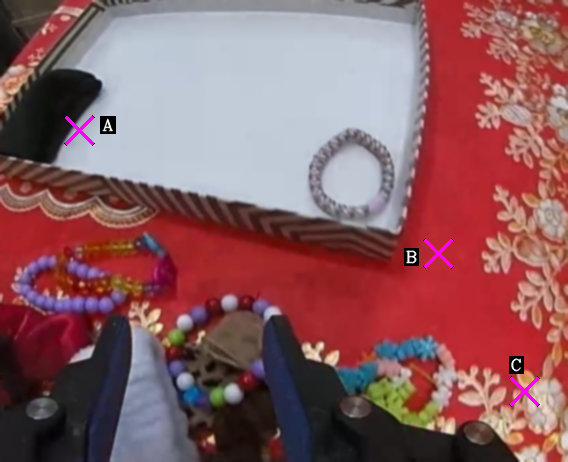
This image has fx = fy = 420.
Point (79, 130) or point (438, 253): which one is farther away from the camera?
point (79, 130)
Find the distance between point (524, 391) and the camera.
19 centimeters
